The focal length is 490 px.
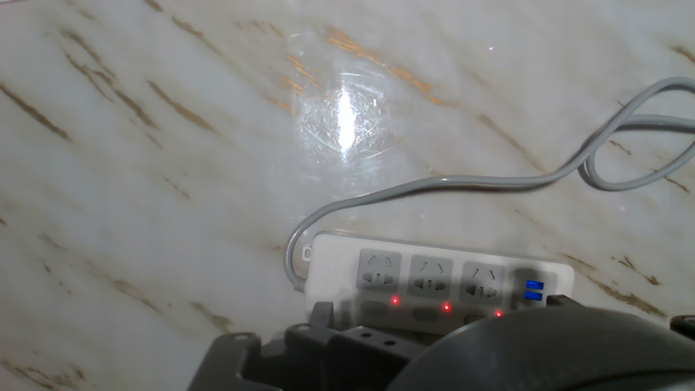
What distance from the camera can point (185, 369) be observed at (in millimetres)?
432

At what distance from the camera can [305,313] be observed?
40.6 centimetres

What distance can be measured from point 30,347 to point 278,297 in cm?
22.2

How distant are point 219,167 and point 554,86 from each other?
29.8 cm

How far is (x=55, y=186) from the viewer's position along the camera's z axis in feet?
1.408

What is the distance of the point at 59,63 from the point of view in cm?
42.7

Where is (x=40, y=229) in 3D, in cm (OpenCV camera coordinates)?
(-27.4, 2.8, 43.0)

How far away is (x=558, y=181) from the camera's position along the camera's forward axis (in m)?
0.428

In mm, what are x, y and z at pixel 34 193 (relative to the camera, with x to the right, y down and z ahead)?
(-279, -3, 429)

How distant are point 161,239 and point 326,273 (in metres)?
0.151

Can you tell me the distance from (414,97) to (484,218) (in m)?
0.123

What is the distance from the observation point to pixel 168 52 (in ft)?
1.401

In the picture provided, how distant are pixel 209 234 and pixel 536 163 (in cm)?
29.2

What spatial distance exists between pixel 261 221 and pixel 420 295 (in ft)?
0.495

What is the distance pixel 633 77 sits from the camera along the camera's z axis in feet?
1.395

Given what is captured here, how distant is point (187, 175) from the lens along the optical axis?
1.406ft

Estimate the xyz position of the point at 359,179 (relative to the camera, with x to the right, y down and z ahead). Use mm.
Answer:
(5, -16, 428)

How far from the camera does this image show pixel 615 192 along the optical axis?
0.428m
